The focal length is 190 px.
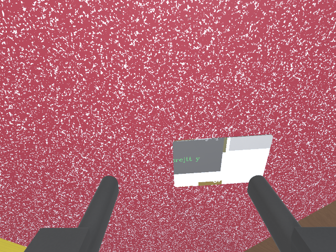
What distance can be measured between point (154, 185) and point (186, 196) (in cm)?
3.5

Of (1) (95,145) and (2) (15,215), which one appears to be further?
(2) (15,215)

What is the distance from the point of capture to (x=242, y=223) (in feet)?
0.708

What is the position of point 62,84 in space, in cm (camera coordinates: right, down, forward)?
(-7.3, -2.9, 13.0)

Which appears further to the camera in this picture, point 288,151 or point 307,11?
point 288,151

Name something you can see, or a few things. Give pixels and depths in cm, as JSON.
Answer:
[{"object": "card", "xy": [220, 160], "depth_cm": 16.8}]

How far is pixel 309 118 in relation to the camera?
0.502ft

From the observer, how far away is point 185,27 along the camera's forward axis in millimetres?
117

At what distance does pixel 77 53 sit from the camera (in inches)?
4.76

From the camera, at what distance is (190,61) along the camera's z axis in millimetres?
127

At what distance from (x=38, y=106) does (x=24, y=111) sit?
1.2 cm

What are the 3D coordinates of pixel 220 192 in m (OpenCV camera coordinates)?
(0.054, 0.068, 0.189)

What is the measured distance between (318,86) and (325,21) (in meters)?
0.045

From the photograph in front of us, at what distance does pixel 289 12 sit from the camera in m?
0.116

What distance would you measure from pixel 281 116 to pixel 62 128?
175 mm

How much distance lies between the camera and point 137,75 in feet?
0.425

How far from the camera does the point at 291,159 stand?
0.568 feet

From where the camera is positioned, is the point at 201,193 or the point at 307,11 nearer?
the point at 307,11
